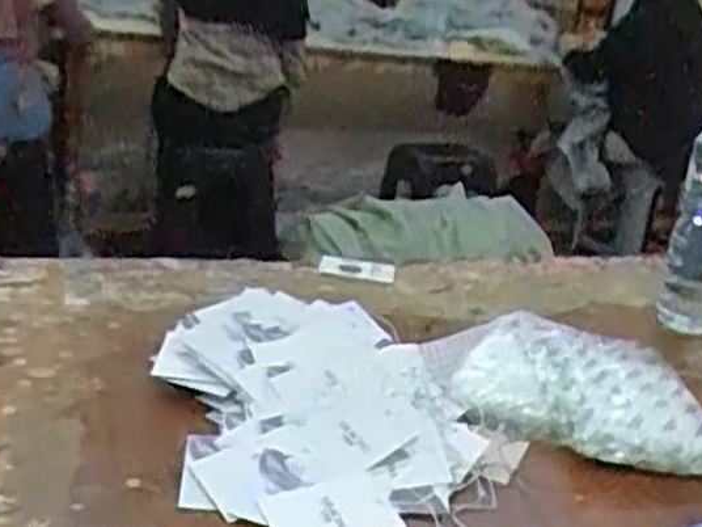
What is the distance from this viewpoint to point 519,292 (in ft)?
3.826

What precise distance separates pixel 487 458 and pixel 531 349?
0.479 feet

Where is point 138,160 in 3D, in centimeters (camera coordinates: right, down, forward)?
(-61.6, -29.8, 277.5)

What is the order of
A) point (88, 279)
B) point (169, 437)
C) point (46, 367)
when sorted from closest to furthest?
point (169, 437), point (46, 367), point (88, 279)

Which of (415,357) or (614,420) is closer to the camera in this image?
(614,420)

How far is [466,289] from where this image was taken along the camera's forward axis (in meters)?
1.146

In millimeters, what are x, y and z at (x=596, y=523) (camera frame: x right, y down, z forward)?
(188, 200, 720)

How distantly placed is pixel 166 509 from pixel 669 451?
40.1 cm

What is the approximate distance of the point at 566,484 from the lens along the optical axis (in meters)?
0.750

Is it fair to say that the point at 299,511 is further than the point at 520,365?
No

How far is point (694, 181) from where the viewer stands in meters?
1.042

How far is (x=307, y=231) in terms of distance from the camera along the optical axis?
220.6cm

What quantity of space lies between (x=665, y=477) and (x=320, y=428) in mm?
289

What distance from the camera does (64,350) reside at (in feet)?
2.819

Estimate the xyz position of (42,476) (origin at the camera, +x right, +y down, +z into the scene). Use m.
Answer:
(-0.222, 0.153, 0.692)

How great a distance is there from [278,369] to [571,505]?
0.261m

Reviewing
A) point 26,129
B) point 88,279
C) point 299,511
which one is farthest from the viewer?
point 26,129

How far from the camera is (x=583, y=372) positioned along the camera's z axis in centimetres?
83.7

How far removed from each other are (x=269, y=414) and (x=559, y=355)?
0.282 meters

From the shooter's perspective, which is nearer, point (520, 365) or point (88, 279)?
point (520, 365)

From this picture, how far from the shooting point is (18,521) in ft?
2.095

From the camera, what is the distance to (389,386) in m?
0.772

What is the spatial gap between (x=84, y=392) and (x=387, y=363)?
258 mm
